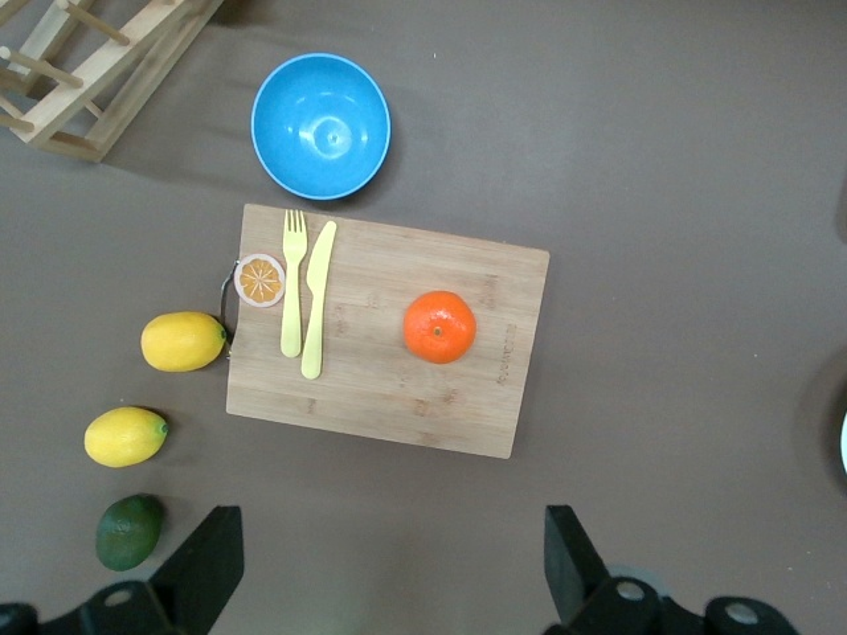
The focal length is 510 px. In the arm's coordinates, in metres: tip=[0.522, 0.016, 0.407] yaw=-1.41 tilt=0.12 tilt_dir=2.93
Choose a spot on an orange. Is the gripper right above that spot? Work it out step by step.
Orange: at (440, 324)
Going straight down, the gripper lands at: (432, 316)
Gap right in the picture ~ 0.007 m
Gap up in the picture ~ -0.007 m
Picture right, in the arm's axes = (cos(yaw), sin(yaw)) = (cos(-1.41), sin(-1.41)) = (0.160, -0.987)
Picture up, in the arm's axes = (-sin(yaw), cos(yaw)) = (0.987, 0.160)
Move = gap right * picture right + gap up * picture up = 0.007 * (0.160, -0.987) + (-0.007) * (0.987, 0.160) = (-0.006, -0.008) m
New position = tip + move = (0.522, 0.016) + (-0.006, -0.008) = (0.516, 0.008) m
Length of the move = sqrt((-0.006)**2 + (-0.008)**2) = 0.010 m
Lined up (within 0.02 m)? 0.010 < 0.02, so yes
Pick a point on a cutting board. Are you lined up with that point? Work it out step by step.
Cutting board: at (375, 390)
Going straight down, the gripper lands at: (432, 316)
Gap right in the picture ~ -0.068 m
Gap up in the picture ~ -0.093 m
Picture right, in the arm's axes = (cos(yaw), sin(yaw)) = (cos(-1.41), sin(-1.41)) = (0.160, -0.987)
Picture up, in the arm's axes = (-sin(yaw), cos(yaw)) = (0.987, 0.160)
Move = gap right * picture right + gap up * picture up = -0.068 * (0.160, -0.987) + (-0.093) * (0.987, 0.160) = (-0.103, 0.052) m
New position = tip + move = (0.522, 0.016) + (-0.103, 0.052) = (0.419, 0.068) m
Length of the move = sqrt((-0.103)**2 + 0.052**2) = 0.115 m
Lined up (within 0.02 m)? 0.115 >= 0.02, so no
